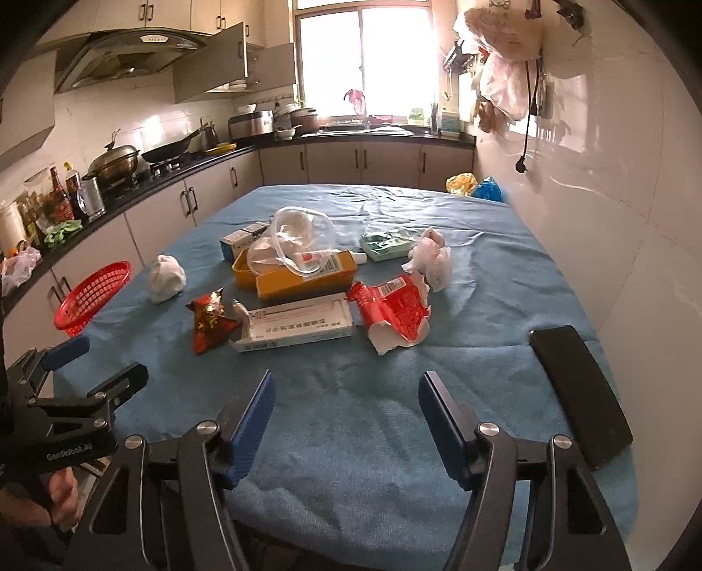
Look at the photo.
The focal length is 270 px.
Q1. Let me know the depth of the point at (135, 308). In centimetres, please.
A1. 29.7 cm.

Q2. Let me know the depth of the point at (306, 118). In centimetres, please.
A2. 169.6 cm.

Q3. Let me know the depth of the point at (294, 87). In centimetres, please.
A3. 170.0 cm.

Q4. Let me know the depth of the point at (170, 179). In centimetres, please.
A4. 96.5 cm.

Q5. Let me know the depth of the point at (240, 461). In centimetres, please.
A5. 6.7 cm.

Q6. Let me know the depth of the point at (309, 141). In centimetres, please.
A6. 153.5 cm.

